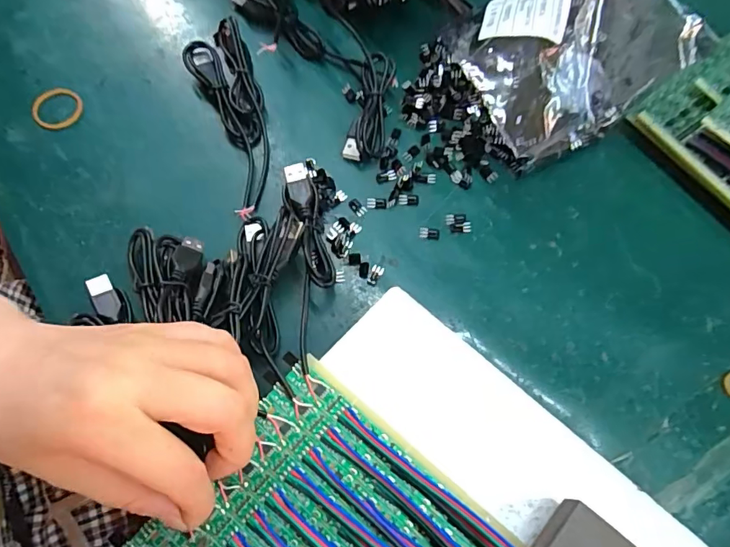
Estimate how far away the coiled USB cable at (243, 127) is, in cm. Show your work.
Opposite edges: (194, 40), (256, 211)
Real span ~ 12.0 cm
Span in the image = sqrt((256 - 194)**2 + (211 - 40)**2) = 182 px
Focal length ~ 480 px
Distance = focal length * real span / span in the image = 480 * 12.0 / 182 = 31.6 cm
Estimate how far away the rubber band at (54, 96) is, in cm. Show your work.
Opposite edges: (30, 108), (84, 108)
Real span ~ 3.6 cm
Span in the image = 84 - 30 = 54 px
Distance = focal length * real span / span in the image = 480 * 3.6 / 54 = 32.0 cm
